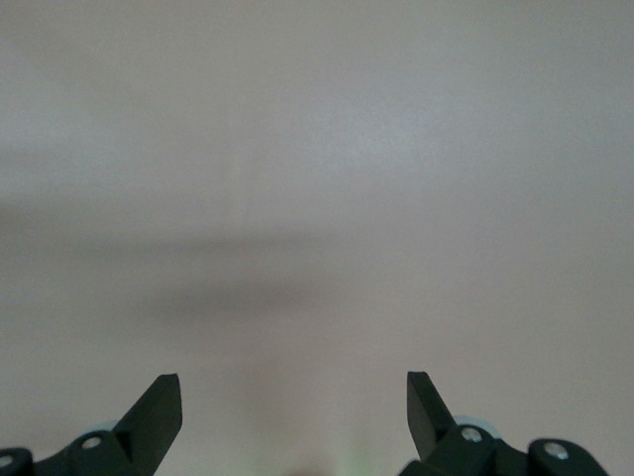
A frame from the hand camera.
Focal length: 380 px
[request] Quick one: pixel column 184, row 96 nearer the lens than pixel column 418, row 437? (Y/N)
[reply] N
[request] Is pixel column 66, row 137 less than 0.8 m away from where the picture was taken? (Y/N)
[reply] Y
[request] Looking at this photo, what's the depth of pixel column 131, row 329?
[reply] Looks like 0.668 m.
[request] How far is pixel column 303, row 439 from me, looking through this camera?
[reply] The depth is 0.695 m.
[request] What's the distance from my viewpoint to pixel column 593, row 179?
[reply] Around 0.613 m.
[request] What's the depth of pixel column 558, row 262 in this frame?
[reply] 0.635 m from the camera.
